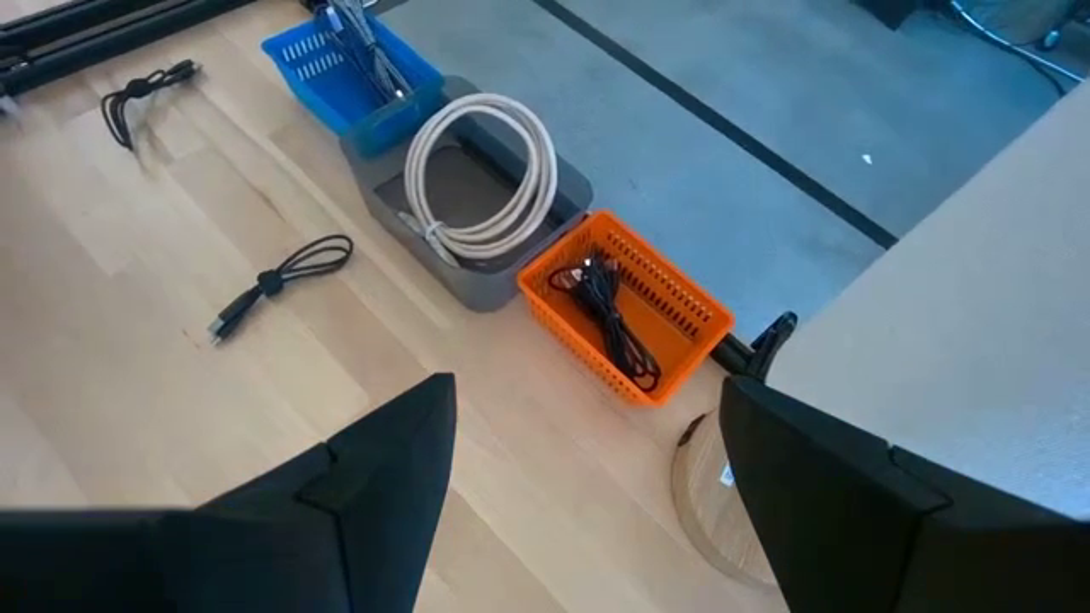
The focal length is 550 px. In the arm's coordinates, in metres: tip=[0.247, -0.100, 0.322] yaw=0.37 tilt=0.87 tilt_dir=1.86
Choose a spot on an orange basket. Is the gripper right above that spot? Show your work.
Orange basket: at (675, 315)
Where the gripper would land: (512, 552)
Offset right in the image ≈ 0.139 m
Offset up in the image ≈ 0.196 m
Image right, in the arm's axes = (cos(yaw), sin(yaw)) = (cos(0.37), sin(0.37)) = (0.932, 0.362)
Image up, in the arm's axes = (-sin(yaw), cos(yaw)) = (-0.362, 0.932)
Move = offset right * image right + offset up * image up = 0.139 * (0.932, 0.362) + 0.196 * (-0.362, 0.932) = (0.059, 0.233) m
Goal = tip + move = (0.247, -0.100) + (0.059, 0.233) = (0.306, 0.133) m
Distance to move = sqrt(0.059^2 + 0.233^2) = 0.240 m
Lined up (within 0.02 m)? 0.240 >= 0.02, so no
